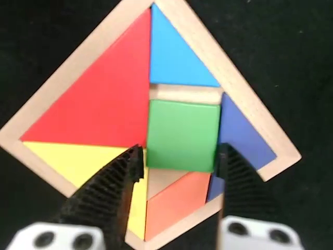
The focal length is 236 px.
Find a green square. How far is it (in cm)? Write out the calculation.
Pixel: (182, 136)
Opposite edges: (148, 133), (217, 138)
Size in pixels = sqrt((217 - 148)^2 + (138 - 133)^2) = 69 px
Physical size: about 3.8 cm
Distance from the camera = focal length * physical size / size in pixels = 236 * 3.8 / 69 = 13.0 cm
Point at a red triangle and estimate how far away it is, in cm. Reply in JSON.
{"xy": [99, 99], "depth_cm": 12.3}
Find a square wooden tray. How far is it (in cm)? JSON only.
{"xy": [46, 111], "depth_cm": 12.6}
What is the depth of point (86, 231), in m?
0.076
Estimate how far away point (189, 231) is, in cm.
16.1
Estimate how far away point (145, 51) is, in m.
0.114
